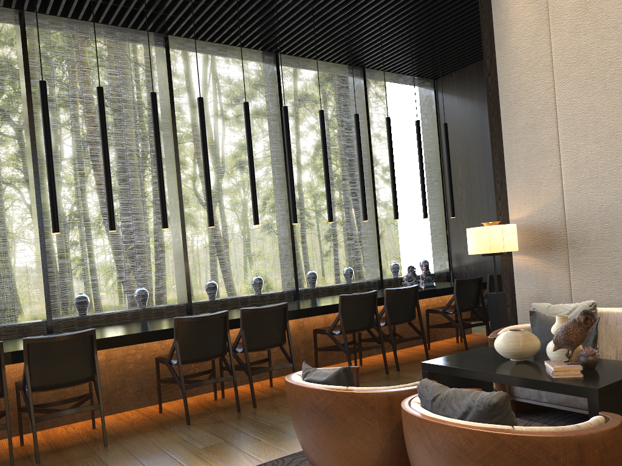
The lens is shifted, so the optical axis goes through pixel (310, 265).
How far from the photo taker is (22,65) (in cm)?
549

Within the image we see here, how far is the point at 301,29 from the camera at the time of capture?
6432mm

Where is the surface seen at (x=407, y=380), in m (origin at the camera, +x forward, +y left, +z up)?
(4.94, -0.89, -1.06)

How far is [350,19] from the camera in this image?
631 cm

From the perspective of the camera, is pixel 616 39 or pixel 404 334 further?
pixel 404 334

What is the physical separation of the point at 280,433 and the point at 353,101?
5559mm

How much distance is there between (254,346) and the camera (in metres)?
4.59

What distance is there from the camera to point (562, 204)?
401cm

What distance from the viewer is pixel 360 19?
632cm

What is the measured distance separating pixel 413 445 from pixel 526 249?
9.23 ft

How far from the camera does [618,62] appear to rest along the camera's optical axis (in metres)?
3.61

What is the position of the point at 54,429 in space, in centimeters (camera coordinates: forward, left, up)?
(431, 206, -132)

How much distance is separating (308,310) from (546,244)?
230cm

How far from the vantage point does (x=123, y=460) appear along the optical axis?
3.45 metres

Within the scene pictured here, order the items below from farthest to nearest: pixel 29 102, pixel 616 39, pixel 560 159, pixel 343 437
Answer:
pixel 29 102 → pixel 560 159 → pixel 616 39 → pixel 343 437

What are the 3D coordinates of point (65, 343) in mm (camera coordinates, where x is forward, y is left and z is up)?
(3693, 1683, -538)

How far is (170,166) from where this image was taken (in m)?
6.39

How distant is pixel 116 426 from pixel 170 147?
3359mm

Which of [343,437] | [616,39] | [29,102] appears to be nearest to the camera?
[343,437]

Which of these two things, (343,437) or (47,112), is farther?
(47,112)

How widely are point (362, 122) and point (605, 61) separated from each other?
4531mm

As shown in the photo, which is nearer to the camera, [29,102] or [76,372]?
[76,372]

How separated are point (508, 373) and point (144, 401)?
3.28 m
